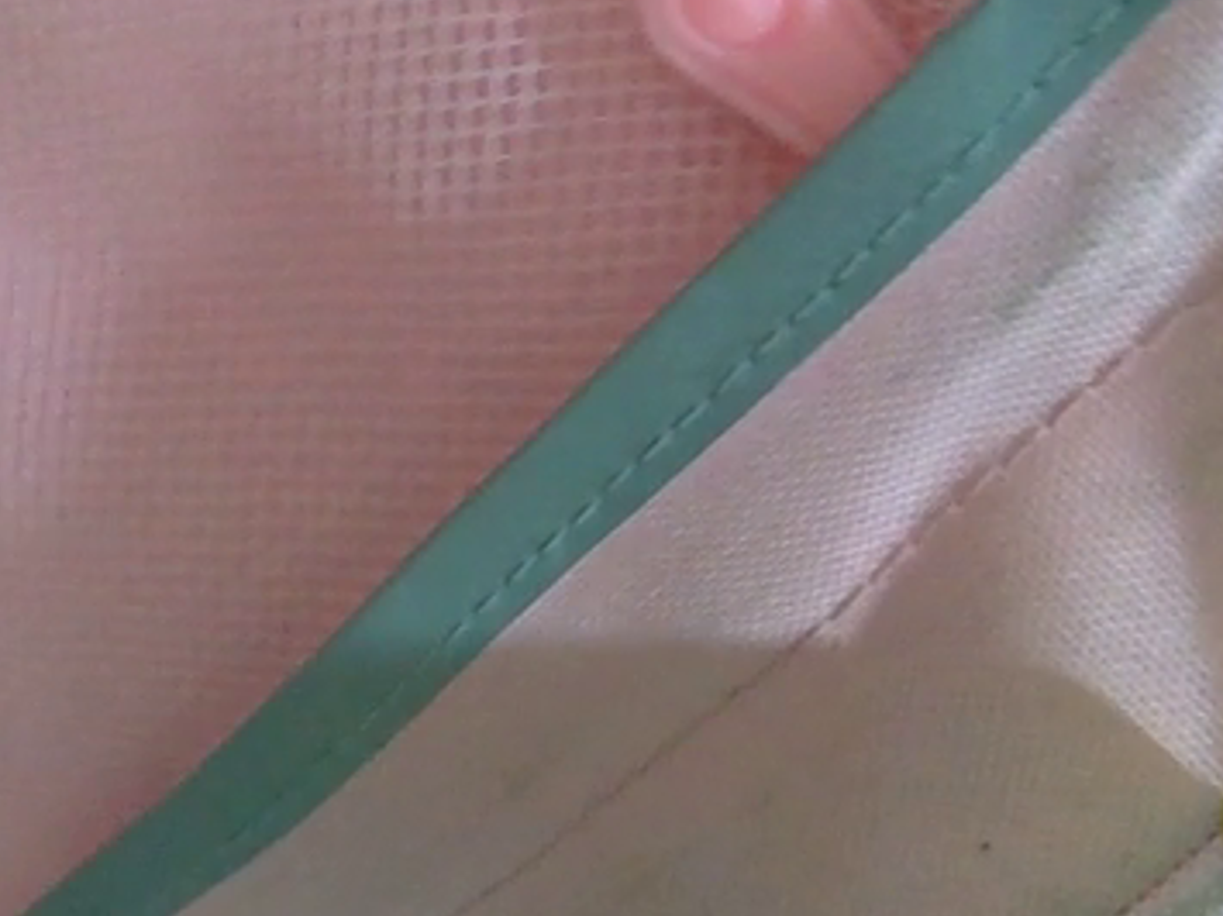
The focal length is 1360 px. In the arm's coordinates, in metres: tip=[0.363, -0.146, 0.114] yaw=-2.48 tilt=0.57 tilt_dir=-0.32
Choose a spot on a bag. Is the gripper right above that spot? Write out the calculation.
Bag: at (532, 583)
Going straight down, the gripper lands at: (657, 708)
Offset right in the image ≈ -0.008 m
Offset up in the image ≈ 0.011 m
Image right, in the arm's axes = (cos(yaw), sin(yaw)) = (cos(-2.48), sin(-2.48)) = (-0.789, -0.614)
Image up, in the arm's axes = (-sin(yaw), cos(yaw)) = (0.614, -0.789)
Move = offset right * image right + offset up * image up = -0.008 * (-0.789, -0.614) + 0.011 * (0.614, -0.789) = (0.013, -0.004) m
Target = tip + move = (0.363, -0.146) + (0.013, -0.004) = (0.376, -0.150) m
Distance to move = sqrt(0.013^2 + (-0.004)^2) = 0.014 m
Lined up (within 0.02 m)? 0.014 < 0.02, so yes
